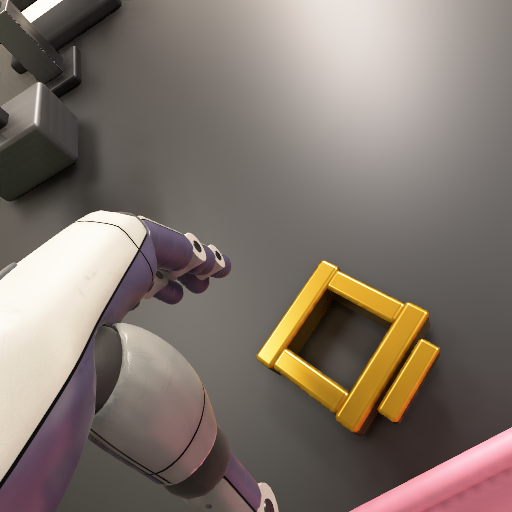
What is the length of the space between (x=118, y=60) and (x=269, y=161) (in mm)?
449

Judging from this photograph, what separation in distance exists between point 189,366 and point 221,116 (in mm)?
441

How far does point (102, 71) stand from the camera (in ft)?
2.289

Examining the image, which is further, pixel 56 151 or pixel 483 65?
pixel 56 151

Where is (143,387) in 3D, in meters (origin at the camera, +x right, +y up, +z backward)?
(-0.027, -0.031, -0.092)

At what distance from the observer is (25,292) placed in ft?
0.281

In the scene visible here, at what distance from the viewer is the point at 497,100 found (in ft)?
1.132

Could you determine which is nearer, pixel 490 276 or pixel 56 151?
pixel 490 276

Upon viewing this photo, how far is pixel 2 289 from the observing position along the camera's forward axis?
0.285 feet

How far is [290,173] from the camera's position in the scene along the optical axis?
403 millimetres

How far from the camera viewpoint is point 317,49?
0.481 metres

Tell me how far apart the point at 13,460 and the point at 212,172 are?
16.19 inches

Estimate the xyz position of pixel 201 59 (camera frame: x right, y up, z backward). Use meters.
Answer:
(-0.082, 0.295, -0.580)

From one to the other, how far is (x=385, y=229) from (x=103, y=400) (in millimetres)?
287

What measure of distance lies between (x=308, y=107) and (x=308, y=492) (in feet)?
1.229

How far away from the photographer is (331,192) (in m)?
0.371

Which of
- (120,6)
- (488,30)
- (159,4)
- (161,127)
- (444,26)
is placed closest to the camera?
(488,30)

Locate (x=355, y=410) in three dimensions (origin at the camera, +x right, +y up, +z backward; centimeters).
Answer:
(6.4, -9.9, -24.7)

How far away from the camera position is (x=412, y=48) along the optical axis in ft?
1.366

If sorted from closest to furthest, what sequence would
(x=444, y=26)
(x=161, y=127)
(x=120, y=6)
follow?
(x=444, y=26) → (x=161, y=127) → (x=120, y=6)

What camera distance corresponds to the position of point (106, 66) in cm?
70.1

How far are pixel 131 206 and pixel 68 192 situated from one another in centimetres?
13.9

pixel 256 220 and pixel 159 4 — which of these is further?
pixel 159 4
